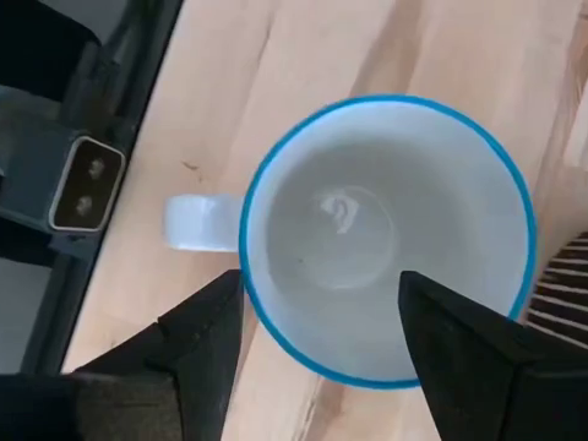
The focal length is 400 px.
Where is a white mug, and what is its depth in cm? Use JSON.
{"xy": [388, 194], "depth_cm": 15.5}
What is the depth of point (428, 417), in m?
0.217
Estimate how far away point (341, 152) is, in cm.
14.0
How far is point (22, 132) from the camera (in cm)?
16.5
